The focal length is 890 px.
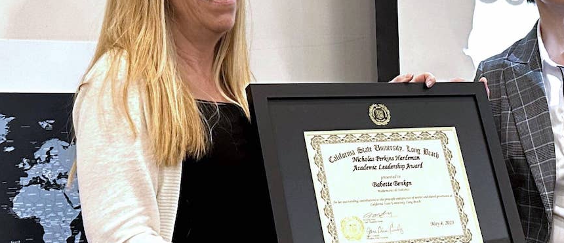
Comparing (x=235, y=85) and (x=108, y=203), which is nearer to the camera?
(x=108, y=203)

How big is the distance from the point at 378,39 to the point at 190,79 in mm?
674

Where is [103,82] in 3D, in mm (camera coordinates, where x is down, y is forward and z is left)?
(-54, 1265, 243)

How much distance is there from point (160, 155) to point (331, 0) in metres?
0.87

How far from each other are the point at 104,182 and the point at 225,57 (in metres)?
0.34

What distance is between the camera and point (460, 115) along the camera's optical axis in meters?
1.48

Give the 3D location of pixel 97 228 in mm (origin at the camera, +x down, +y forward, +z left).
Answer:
(144, 1242, 247)

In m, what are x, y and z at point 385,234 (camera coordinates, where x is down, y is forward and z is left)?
(0.17, 1.34, -0.16)

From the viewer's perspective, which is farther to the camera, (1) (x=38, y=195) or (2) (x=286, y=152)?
(1) (x=38, y=195)

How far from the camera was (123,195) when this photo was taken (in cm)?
123

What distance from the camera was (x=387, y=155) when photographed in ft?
4.57

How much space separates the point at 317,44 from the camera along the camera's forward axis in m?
1.98

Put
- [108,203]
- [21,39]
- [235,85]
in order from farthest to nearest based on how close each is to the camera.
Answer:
[21,39], [235,85], [108,203]

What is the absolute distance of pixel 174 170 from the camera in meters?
1.27

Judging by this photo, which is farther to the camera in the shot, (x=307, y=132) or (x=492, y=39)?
(x=492, y=39)

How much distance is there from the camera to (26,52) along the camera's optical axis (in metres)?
1.73

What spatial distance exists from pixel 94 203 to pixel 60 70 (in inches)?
22.6

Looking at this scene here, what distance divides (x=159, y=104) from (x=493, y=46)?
1000 mm

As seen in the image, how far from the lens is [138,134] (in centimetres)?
124

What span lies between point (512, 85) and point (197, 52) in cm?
56

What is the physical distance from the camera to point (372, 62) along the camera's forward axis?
6.61ft

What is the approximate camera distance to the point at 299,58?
1964 mm

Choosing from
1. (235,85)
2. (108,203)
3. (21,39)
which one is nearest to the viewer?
(108,203)
